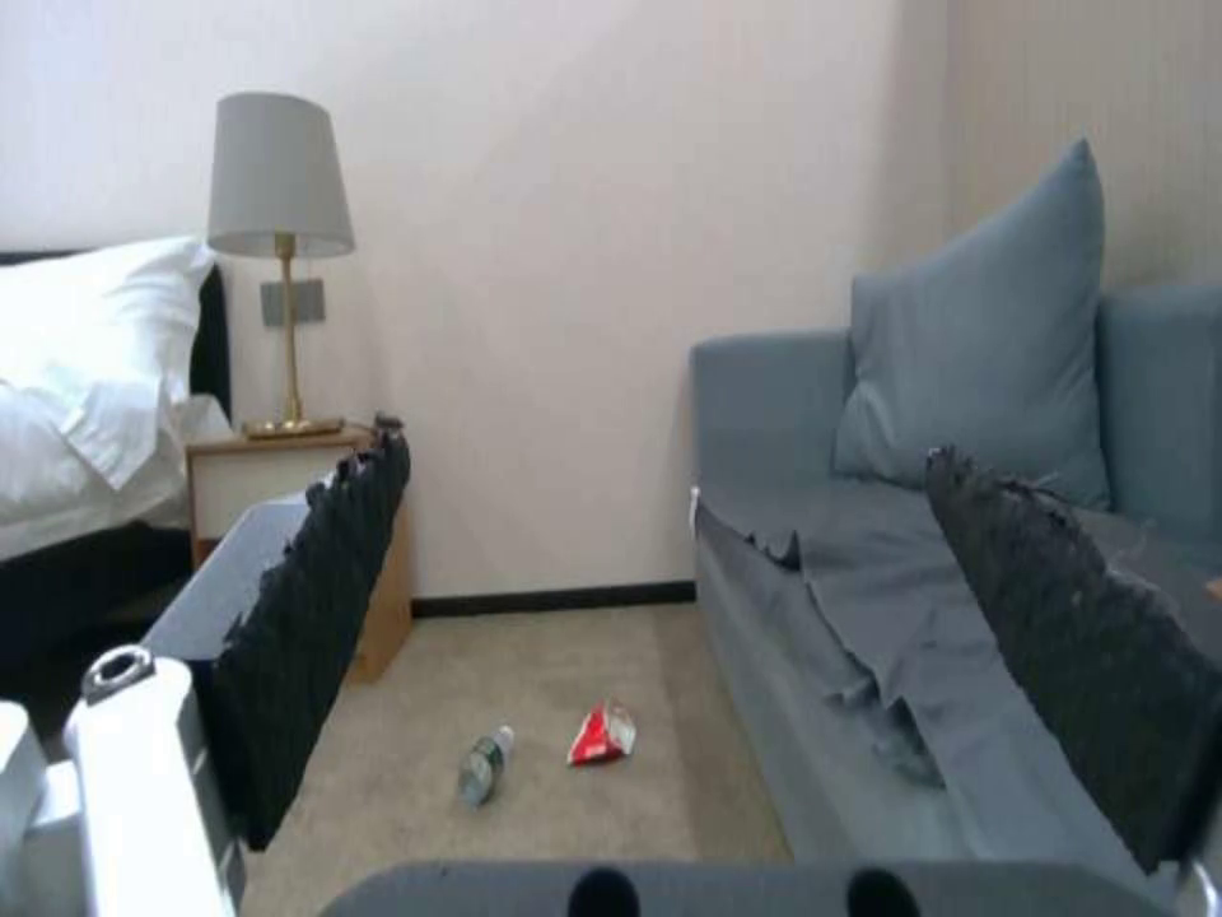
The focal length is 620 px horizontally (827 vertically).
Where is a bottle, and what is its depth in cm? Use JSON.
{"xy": [483, 763], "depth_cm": 101.2}
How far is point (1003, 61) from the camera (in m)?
1.493
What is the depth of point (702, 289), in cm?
180.8
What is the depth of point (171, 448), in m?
1.292
